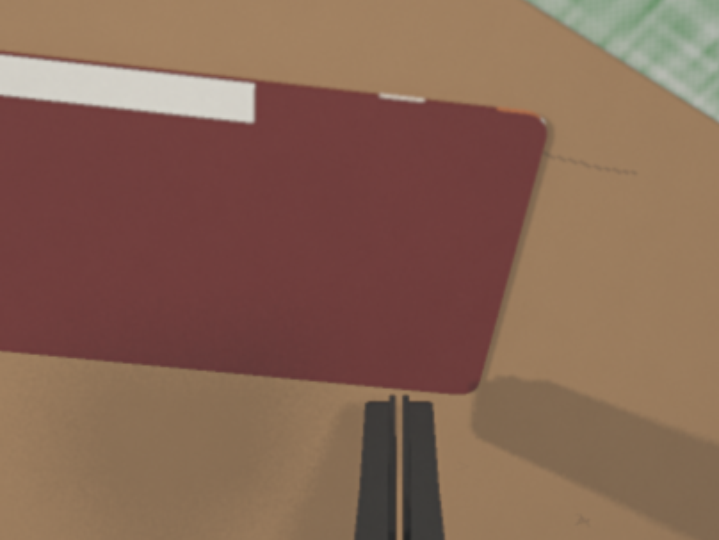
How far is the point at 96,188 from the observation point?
4.86 inches

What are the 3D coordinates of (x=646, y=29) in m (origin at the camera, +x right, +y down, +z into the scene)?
(0.034, -0.029, 0.106)

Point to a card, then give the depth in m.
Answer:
[201, 214], 0.126 m

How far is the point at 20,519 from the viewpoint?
0.590 ft

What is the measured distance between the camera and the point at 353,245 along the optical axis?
0.13m

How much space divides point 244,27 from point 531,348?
0.07 metres

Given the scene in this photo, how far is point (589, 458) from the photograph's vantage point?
0.16 meters

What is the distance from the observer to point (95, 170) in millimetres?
121

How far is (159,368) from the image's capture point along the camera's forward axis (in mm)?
149

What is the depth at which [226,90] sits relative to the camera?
11.2 centimetres

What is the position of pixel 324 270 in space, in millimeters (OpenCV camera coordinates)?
(-5, 0, 131)

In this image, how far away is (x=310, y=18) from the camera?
10.6cm
